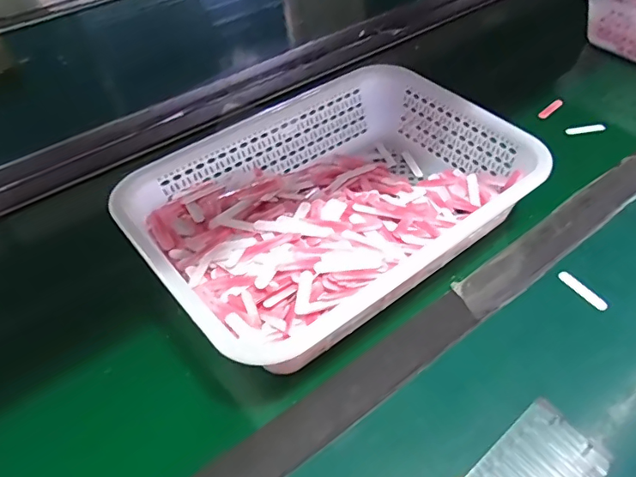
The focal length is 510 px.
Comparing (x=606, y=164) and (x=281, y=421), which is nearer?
(x=281, y=421)

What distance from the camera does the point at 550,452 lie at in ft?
1.145

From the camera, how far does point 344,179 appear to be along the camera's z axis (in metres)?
0.566

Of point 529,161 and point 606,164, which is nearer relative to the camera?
point 529,161

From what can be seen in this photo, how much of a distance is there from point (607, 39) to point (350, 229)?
58.3cm

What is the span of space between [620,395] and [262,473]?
0.947 ft

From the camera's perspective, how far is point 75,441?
1.318 feet

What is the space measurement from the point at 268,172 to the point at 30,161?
1.030ft

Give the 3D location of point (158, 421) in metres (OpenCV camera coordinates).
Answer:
(-0.131, 0.153, 0.434)

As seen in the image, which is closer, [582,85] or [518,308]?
[518,308]

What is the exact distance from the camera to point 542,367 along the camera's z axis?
404mm

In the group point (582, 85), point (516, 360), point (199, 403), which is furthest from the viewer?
point (582, 85)

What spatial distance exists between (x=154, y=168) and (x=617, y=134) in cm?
72.2

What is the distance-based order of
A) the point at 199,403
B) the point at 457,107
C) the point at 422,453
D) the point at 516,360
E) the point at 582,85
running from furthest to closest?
1. the point at 582,85
2. the point at 457,107
3. the point at 199,403
4. the point at 516,360
5. the point at 422,453

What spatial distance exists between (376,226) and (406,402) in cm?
15.9

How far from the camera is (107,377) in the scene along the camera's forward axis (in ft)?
1.419

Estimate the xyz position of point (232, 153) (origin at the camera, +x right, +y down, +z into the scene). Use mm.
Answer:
(-87, -89, 553)

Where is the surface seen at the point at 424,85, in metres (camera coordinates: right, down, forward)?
(0.124, -0.176, 0.585)

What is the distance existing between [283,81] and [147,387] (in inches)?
18.78

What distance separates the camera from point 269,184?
532 millimetres

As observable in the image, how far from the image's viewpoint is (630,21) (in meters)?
0.705

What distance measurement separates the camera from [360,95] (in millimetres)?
611

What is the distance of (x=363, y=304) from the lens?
420 millimetres
